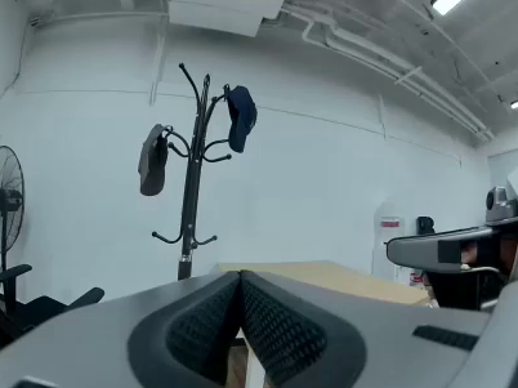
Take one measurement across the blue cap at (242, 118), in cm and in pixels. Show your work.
Real size ≈ 27.7 cm
Edges: (241, 86), (243, 151)
Size in pixels = √((243 - 241)² + (151 - 86)²) = 65 px
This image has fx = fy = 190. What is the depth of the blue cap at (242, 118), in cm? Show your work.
Depth = focal length × real size / size in pixels = 190 × 27.7 / 65 = 81.0 cm
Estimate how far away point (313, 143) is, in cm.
191.5
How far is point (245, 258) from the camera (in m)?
1.576
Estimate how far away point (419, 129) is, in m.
2.391
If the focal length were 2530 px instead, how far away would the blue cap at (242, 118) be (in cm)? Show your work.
Depth = focal length × real size / size in pixels = 2530 × 27.7 / 65 = 1078.2 cm
